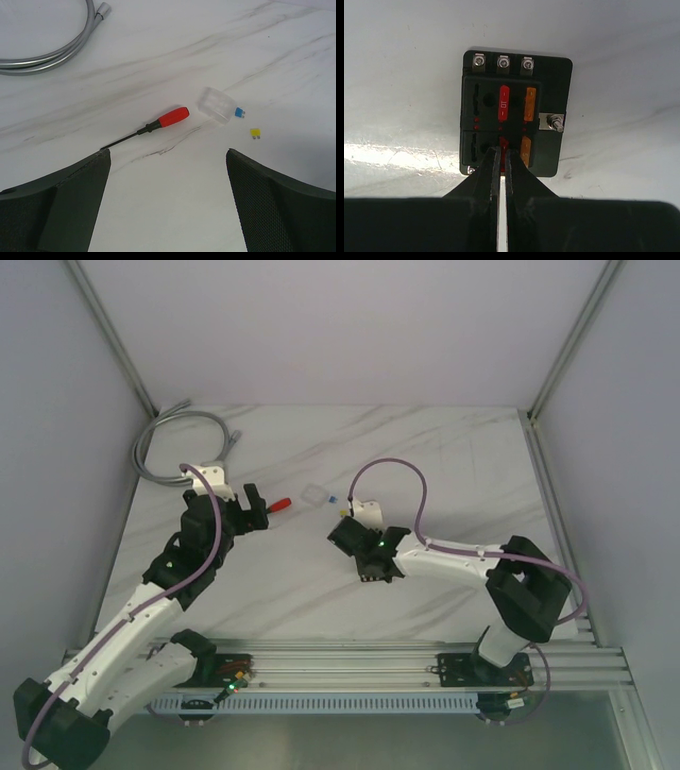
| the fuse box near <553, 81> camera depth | 17 cm |
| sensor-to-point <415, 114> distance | 17 cm |
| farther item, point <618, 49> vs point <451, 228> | point <618, 49> |
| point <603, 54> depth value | 17 cm |
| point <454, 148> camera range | 18 cm |
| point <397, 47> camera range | 16 cm |
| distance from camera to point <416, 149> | 18 cm |
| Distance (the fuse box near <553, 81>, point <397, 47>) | 10 cm |
